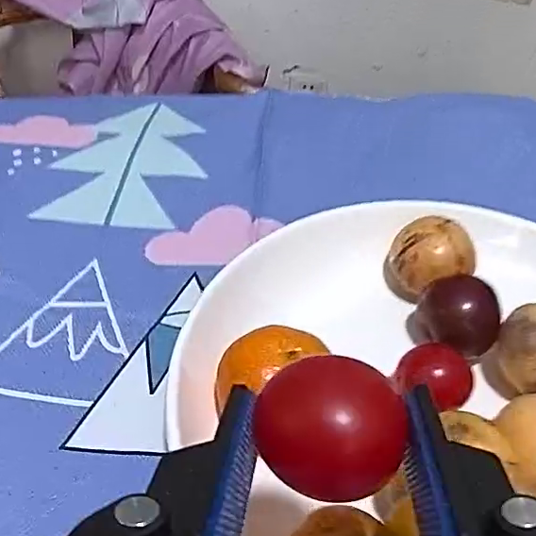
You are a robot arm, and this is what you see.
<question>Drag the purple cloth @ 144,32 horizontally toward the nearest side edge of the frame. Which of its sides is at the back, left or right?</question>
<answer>right</answer>
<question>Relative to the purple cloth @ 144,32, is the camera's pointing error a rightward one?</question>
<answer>yes</answer>
